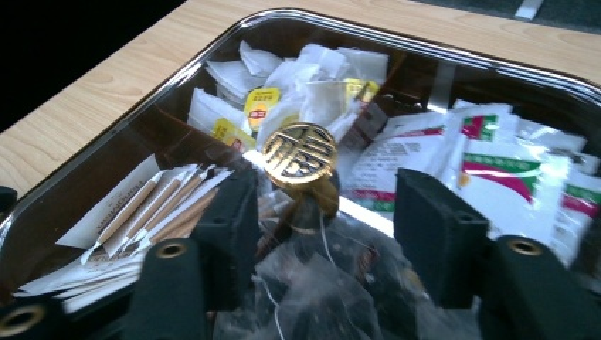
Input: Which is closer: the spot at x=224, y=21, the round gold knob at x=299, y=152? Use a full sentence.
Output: For the spot at x=224, y=21 versus the round gold knob at x=299, y=152, closer to the camera is the round gold knob at x=299, y=152.
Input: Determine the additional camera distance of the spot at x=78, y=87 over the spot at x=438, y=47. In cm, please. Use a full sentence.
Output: The depth gap between the spot at x=438, y=47 and the farther spot at x=78, y=87 is 13.1 centimeters.
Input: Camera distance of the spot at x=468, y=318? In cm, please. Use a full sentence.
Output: In this image, the depth of the spot at x=468, y=318 is roughly 11.1 centimeters.
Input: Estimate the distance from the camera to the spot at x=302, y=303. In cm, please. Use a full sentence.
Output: The photo places the spot at x=302, y=303 at a depth of 12.7 centimeters.
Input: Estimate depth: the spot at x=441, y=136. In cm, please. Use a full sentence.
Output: Along the camera's viewing axis, the spot at x=441, y=136 is 16.9 centimeters out.
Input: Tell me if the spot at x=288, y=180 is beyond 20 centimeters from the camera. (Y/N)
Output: N
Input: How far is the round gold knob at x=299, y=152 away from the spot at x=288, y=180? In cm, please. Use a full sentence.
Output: Measured point to point, the round gold knob at x=299, y=152 and the spot at x=288, y=180 are 1.4 centimeters apart.
